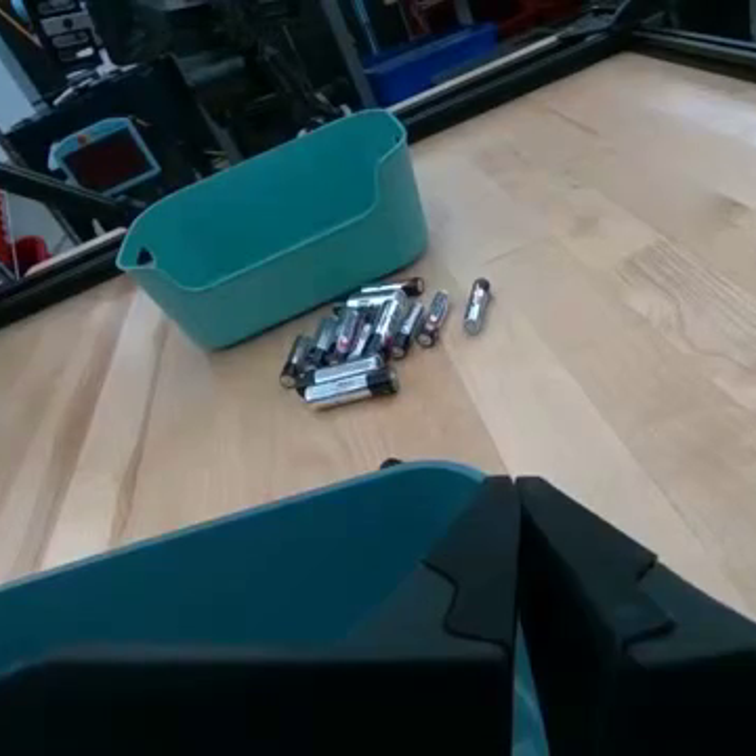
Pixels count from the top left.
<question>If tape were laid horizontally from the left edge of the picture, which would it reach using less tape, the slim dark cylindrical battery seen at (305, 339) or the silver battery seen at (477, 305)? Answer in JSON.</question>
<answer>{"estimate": "the slim dark cylindrical battery"}</answer>
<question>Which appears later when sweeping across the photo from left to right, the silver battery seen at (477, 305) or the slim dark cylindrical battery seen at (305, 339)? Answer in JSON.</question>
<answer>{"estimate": "the silver battery"}</answer>
